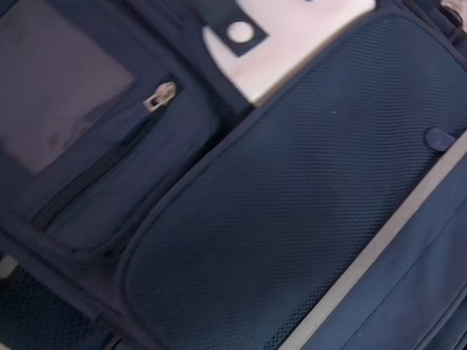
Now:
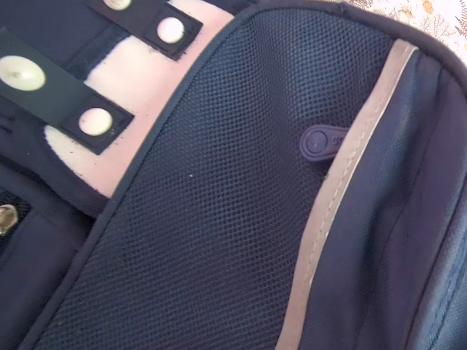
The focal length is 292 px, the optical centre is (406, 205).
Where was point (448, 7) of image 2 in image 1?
out of view
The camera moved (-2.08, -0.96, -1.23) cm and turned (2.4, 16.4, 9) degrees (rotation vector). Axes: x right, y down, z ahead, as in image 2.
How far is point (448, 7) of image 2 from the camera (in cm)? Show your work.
Match in image 1: out of view, so can't triangulate
Estimated depth ≈ 46.0 cm
